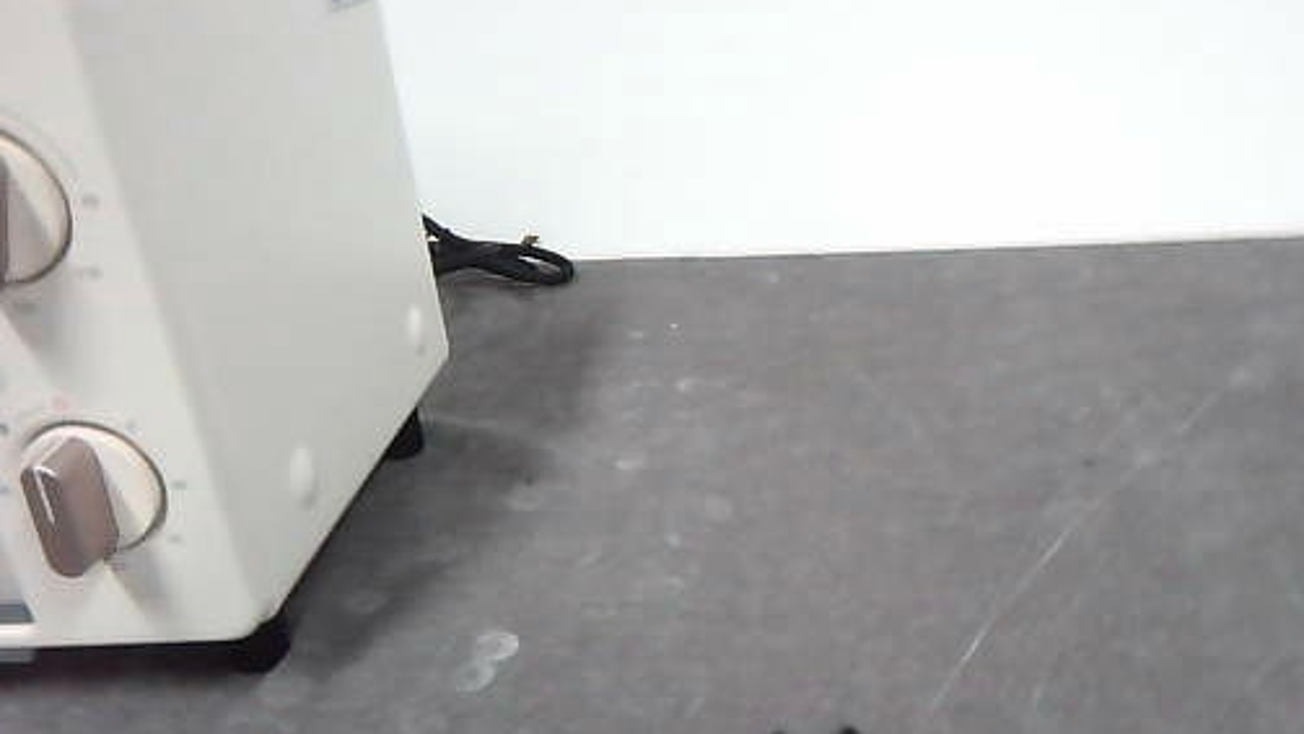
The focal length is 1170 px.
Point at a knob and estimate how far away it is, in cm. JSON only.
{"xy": [94, 491], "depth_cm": 29.9}
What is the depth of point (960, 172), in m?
0.697
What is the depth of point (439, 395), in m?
0.544
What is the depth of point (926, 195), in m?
0.703
